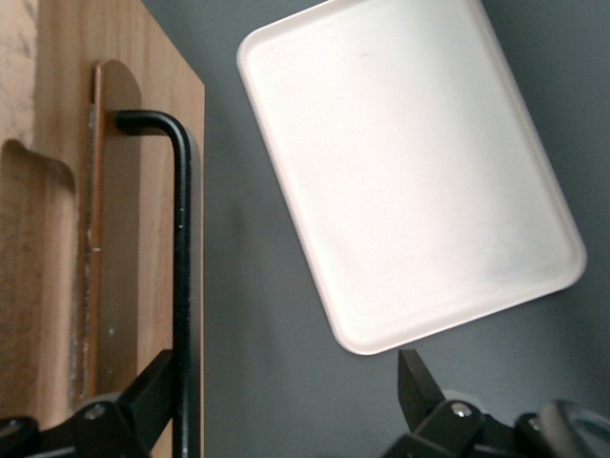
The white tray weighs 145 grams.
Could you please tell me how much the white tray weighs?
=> The white tray weighs 145 grams.
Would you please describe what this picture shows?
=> A white rectangular tray lies on a grey surface beside a wooden piece with a black bar handle, with black gripper parts visible along the bottom edge.
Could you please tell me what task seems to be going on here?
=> The gripper seems to be positioned to grasp or pull the black handle on the wooden piece.
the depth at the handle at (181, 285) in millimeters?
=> 137 millimeters
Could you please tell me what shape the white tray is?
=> The white tray is a rectangle with rounded corners.
